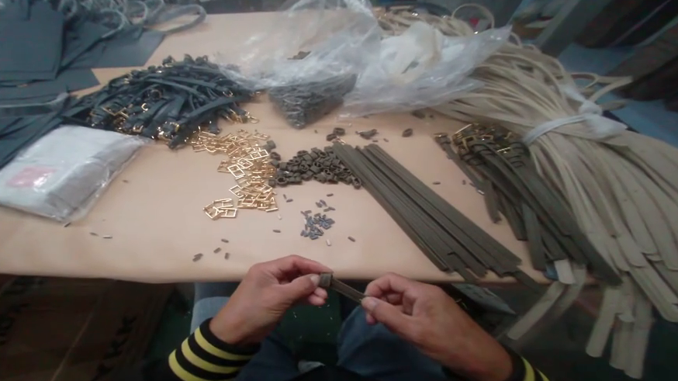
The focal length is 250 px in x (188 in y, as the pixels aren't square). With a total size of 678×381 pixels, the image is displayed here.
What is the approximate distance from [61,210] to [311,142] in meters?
0.408

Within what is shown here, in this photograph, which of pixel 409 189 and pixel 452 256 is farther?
pixel 409 189

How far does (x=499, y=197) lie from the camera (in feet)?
1.302

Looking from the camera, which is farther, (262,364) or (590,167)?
(590,167)

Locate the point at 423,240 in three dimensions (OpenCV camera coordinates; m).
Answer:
(0.104, 0.086, 0.331)

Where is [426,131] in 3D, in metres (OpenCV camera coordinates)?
(0.155, -0.141, 0.507)

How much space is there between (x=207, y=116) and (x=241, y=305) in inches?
17.76

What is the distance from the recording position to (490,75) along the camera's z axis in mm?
525

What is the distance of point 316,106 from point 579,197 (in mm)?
425

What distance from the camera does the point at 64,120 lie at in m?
0.393

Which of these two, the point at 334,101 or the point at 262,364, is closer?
the point at 262,364

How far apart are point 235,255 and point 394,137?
0.383 m

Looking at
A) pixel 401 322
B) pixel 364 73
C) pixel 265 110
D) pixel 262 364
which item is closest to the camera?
pixel 401 322

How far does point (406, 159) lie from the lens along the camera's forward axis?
44.4 cm

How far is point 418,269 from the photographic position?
11.99 inches

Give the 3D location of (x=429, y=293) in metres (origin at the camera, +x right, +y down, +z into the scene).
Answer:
(0.075, 0.115, 0.213)

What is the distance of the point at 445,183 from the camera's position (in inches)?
16.40

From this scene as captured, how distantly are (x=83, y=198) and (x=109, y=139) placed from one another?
0.137 metres

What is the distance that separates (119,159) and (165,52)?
1.907 feet

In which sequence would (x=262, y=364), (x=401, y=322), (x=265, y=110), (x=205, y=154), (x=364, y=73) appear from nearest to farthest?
(x=401, y=322), (x=262, y=364), (x=205, y=154), (x=364, y=73), (x=265, y=110)

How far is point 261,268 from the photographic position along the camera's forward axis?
0.718 feet

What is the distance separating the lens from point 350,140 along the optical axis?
0.468m

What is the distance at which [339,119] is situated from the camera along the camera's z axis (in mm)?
506
